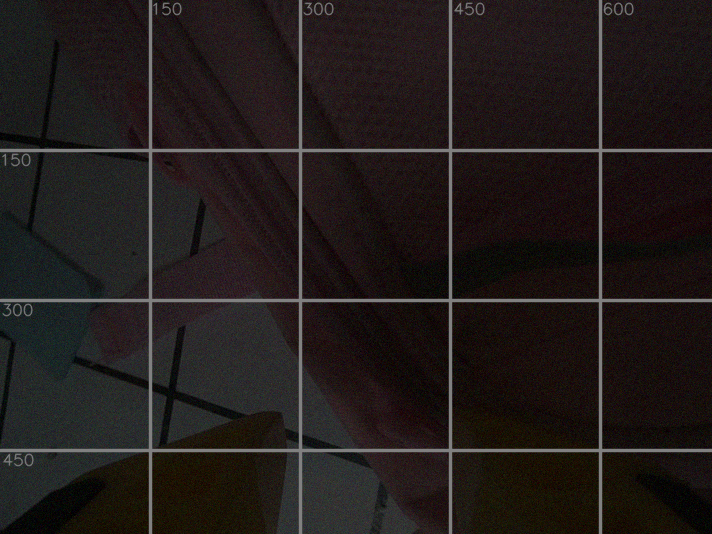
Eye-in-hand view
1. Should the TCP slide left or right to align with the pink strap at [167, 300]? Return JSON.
{"result": "left"}
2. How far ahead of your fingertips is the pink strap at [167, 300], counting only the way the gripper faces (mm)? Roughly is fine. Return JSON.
{"result_mm": 99}
